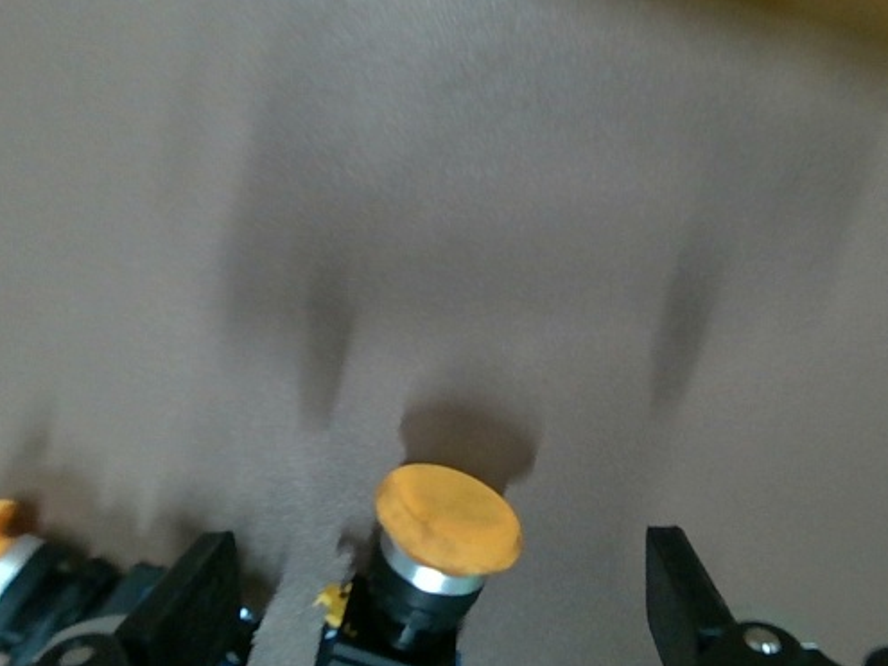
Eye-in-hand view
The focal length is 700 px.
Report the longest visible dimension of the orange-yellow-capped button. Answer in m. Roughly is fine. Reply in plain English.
The longest side of the orange-yellow-capped button is approximately 0.04 m.

